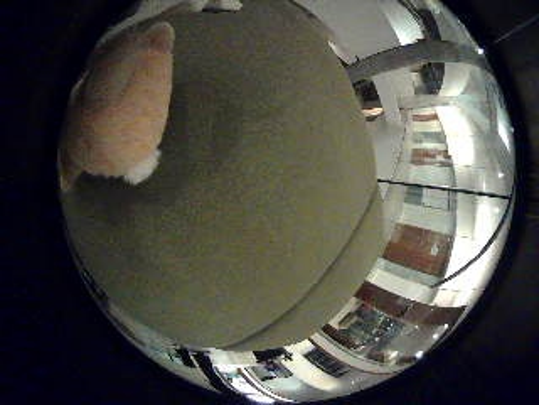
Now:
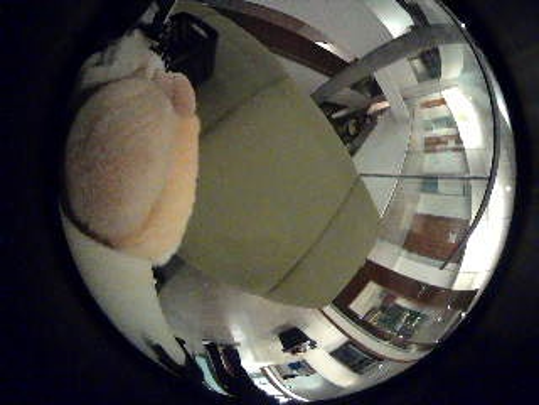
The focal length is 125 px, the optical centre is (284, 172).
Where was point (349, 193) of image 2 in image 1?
[365, 210]
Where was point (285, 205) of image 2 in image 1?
[227, 253]
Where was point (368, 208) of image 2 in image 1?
[377, 229]
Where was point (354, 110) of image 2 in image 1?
hidden
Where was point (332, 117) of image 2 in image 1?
hidden
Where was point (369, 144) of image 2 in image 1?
hidden
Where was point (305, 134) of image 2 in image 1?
[307, 68]
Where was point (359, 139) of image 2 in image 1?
hidden
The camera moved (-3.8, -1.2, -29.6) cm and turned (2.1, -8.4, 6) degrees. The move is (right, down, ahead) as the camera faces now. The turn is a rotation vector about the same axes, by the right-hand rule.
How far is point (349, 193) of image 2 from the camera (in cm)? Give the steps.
In image 1: (365, 210)
Lens distortion: too large to triangulate
Depth by eye ≈ 55.2 cm
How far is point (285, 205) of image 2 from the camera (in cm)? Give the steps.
In image 1: (227, 253)
Lens distortion: too large to triangulate
Depth by eye ≈ 41.2 cm
